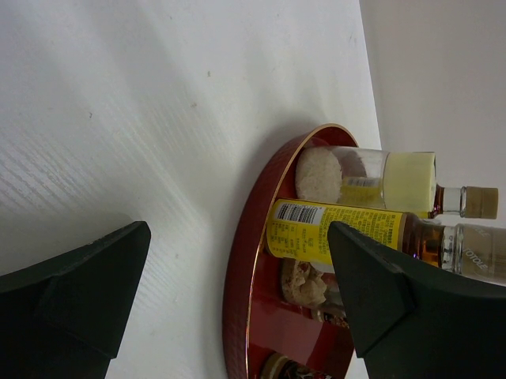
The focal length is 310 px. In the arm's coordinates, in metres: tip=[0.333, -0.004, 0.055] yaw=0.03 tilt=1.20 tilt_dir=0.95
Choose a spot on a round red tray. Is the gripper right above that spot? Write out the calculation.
Round red tray: pixel (262, 325)
Going straight down, the gripper lands at: (177, 222)
Gap right in the image ~ 0.087 m
Gap up in the image ~ -0.095 m
Image right, in the arm's axes = (cos(yaw), sin(yaw)) = (cos(0.03), sin(0.03)) = (1.000, 0.030)
Image up, in the arm's axes = (-sin(yaw), cos(yaw)) = (-0.030, 1.000)
Move = gap right * image right + gap up * image up = 0.087 * (1.000, 0.030) + (-0.095) * (-0.030, 1.000) = (0.090, -0.092) m
Goal = tip + move = (0.333, -0.004) + (0.090, -0.092) = (0.423, -0.096) m
Distance to move = sqrt(0.090**2 + (-0.092)**2) = 0.129 m
Lined up (within 0.02 m)? 0.129 >= 0.02, so no
